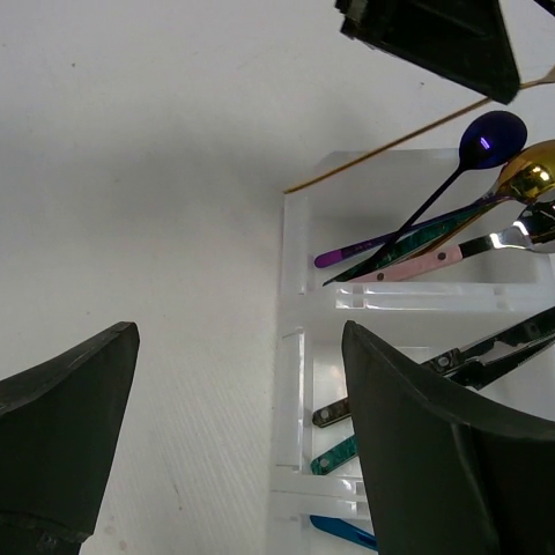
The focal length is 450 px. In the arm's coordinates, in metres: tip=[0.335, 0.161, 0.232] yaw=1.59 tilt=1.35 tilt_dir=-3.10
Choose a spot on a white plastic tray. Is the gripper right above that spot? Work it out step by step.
White plastic tray: at (436, 312)
Where the gripper would land: (278, 426)
Gap right in the picture ≈ 0.105 m
Gap up in the picture ≈ 0.062 m
Picture right, in the arm's axes = (cos(yaw), sin(yaw)) = (cos(1.59), sin(1.59)) = (-0.019, 1.000)
Picture up, in the arm's axes = (-sin(yaw), cos(yaw)) = (-1.000, -0.019)
Move = gap right × picture right + gap up × picture up = 0.105 × (-0.019, 1.000) + 0.062 × (-1.000, -0.019) = (-0.064, 0.104) m
Goal = tip + move = (0.335, 0.161) + (-0.064, 0.104) = (0.271, 0.265) m
Distance to move = √((-0.064)² + 0.104²) = 0.122 m
Lined up (within 0.02 m)? 0.122 ≥ 0.02, so no
